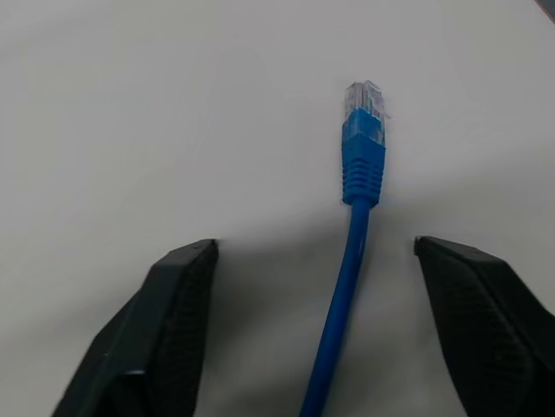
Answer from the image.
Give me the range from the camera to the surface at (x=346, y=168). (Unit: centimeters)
approx. 10.4 centimeters
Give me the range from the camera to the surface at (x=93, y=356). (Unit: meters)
approx. 0.062 meters
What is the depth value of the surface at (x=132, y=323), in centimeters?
approx. 6.4 centimeters
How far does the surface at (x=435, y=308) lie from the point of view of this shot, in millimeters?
approx. 85 millimeters
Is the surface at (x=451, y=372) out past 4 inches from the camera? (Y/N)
N
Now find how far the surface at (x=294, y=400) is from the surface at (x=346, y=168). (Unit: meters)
approx. 0.059 meters
